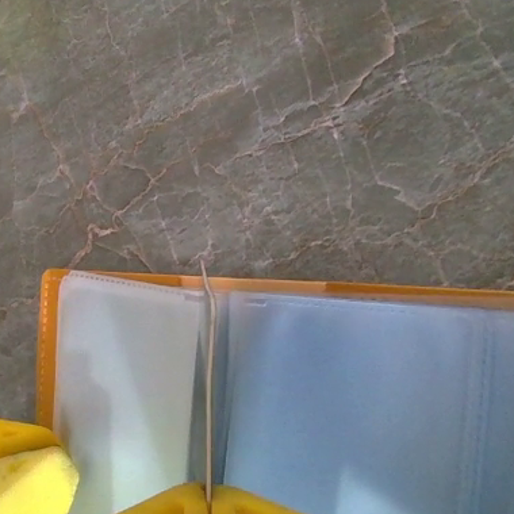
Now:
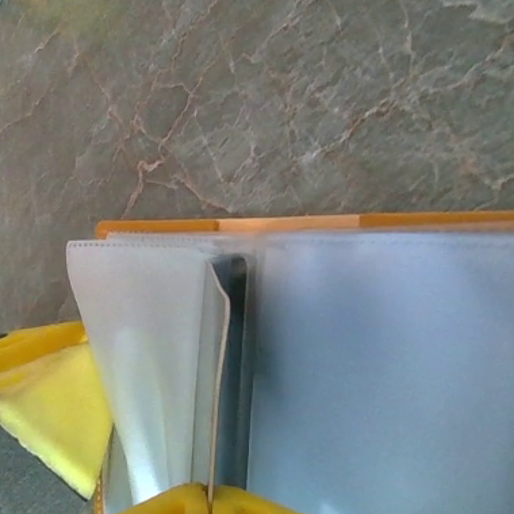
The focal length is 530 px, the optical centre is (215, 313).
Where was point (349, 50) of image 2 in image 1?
[302, 191]
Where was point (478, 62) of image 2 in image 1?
[398, 231]
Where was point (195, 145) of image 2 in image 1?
[152, 225]
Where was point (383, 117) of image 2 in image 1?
[325, 249]
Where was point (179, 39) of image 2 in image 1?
[145, 129]
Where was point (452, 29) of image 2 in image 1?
[382, 201]
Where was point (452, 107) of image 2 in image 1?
[378, 257]
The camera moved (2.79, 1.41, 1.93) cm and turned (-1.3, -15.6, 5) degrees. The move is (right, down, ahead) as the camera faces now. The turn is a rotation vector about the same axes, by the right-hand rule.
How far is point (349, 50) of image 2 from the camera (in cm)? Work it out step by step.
Match in image 1: (302, 191)
Lens distortion: small
With the camera's turn undone = (302, 191) rotated by (1.3, 15.6, -5) degrees = (449, 153)
Disparity in y = 153 − 50 = 103 px
Pixels from centre = 153 − 313 = -160 px
Depth = (focal length × move down − pixels from centre × move ahead) ÷ disparity = (530 × 1.41 − (-160) × 1.93) ÷ 103 = (747.3 − (-308.8)) ÷ 103 = 1056.1 ÷ 103 = 10.3 cm
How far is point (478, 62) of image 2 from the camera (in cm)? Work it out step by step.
Match in image 1: (398, 231)
Lens distortion: small
With the camera's turn undone = (398, 231) rotated by (1.3, 15.6, -5) degrees = (572, 181)
Disparity in y = 181 − 62 = 119 px
Pixels from centre = 181 − 313 = -132 px
Depth = (focal length × move down − pixels from centre × move ahead) ÷ disparity = (530 × 1.41 − (-132) × 1.93) ÷ 119 = (747.3 − (-254.76)) ÷ 119 = 1002.06 ÷ 119 = 8.4 cm
